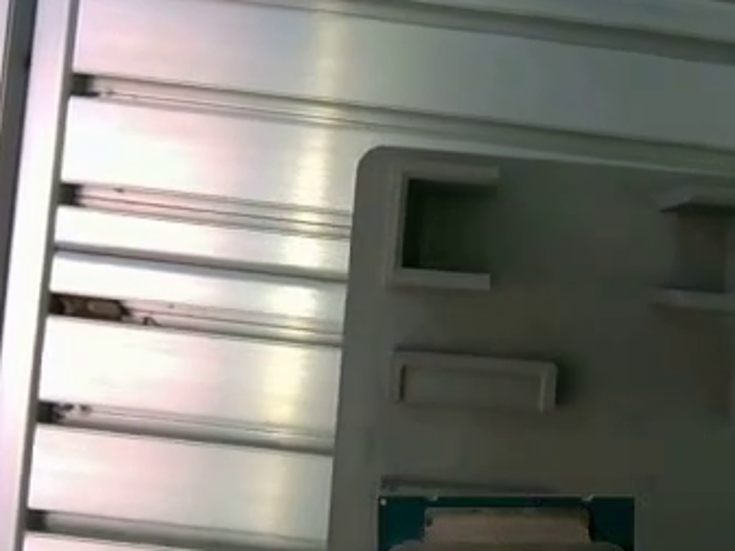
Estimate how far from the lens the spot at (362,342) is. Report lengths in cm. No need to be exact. About 31 cm.
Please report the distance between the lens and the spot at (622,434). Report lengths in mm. About 304 mm.
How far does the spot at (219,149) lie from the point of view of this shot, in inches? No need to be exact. About 13 in.
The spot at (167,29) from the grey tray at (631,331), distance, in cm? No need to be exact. About 20 cm.
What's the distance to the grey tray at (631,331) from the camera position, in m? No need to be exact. About 0.30 m.
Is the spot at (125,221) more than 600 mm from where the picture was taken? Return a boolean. False
